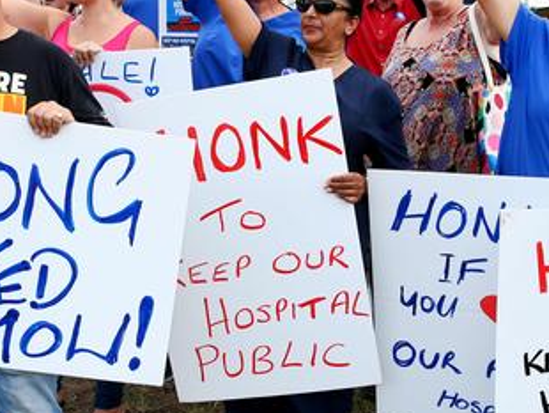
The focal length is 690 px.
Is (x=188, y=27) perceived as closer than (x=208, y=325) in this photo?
No

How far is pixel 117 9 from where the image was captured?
10.4 feet

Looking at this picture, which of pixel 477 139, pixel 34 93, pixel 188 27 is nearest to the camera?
pixel 34 93

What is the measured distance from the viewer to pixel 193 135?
234cm

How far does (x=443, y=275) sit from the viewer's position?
8.06ft

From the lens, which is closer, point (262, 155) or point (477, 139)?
point (262, 155)

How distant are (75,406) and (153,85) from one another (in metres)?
1.71

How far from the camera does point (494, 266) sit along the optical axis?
2407 mm

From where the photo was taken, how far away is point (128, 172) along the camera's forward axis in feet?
6.06

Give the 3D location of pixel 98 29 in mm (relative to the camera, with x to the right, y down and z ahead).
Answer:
(-793, -798, 3042)

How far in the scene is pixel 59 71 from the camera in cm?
197

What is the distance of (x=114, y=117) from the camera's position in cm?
234

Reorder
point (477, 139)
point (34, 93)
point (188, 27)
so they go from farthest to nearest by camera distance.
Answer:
point (188, 27), point (477, 139), point (34, 93)

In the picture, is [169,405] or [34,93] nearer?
[34,93]

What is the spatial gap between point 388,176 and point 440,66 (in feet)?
2.90

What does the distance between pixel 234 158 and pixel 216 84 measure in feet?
2.99

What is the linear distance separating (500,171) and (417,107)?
2.27 ft

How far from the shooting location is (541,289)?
2.17 m

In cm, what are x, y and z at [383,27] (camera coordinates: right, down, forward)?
(63, -105, 415)

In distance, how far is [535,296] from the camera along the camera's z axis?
7.10 ft

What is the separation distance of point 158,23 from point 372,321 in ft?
8.20

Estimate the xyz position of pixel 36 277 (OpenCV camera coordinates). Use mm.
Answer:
(-645, 192, 1826)

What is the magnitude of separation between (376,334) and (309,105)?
2.90 feet
